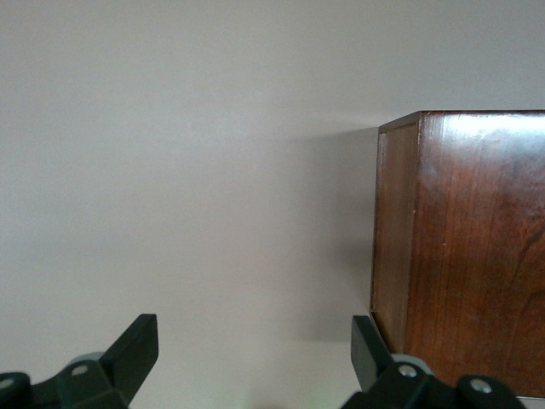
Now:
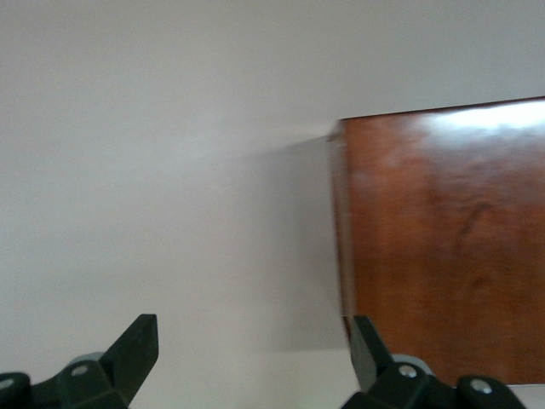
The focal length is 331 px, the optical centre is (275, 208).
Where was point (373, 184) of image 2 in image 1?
[443, 182]
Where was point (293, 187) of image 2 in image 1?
[337, 177]
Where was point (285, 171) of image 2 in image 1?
[331, 159]
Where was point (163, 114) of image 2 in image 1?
[211, 88]
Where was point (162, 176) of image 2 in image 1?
[202, 152]
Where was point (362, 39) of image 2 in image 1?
[427, 29]
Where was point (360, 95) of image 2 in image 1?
[418, 89]
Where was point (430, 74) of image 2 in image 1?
[494, 73]
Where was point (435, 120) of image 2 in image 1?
[518, 122]
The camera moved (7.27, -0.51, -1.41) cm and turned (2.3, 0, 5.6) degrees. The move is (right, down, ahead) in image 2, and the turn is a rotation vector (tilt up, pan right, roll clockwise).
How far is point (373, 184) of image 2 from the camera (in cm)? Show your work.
Same point in image 1: (443, 182)
Lens distortion: small
Corrected for the turn = (443, 182) rotated by (-2.3, 0, -5.6) degrees = (440, 179)
Disparity in x = 440 - 373 = 67 px
Pixels from centre = 440 - 275 = 165 px
Depth = (focal length * move right - pixels from centre * move ahead) / disparity = (331 * 7.27 - 165 * (-1.41)) / 67 = (2406.37 - (-232.65)) / 67 = 2639.02 / 67 = 39.4 cm
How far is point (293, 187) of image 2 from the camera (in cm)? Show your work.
Same point in image 1: (337, 177)
Lens distortion: small
Corrected for the turn = (337, 177) rotated by (-2.3, 0, -5.6) degrees = (334, 184)
Disparity in x = 334 - 293 = 41 px
Pixels from centre = 334 - 275 = 59 px
Depth = (focal length * move right - pixels from centre * move ahead) / disparity = (331 * 7.27 - 59 * (-1.41)) / 41 = (2406.37 - (-83.19)) / 41 = 2489.56 / 41 = 60.7 cm
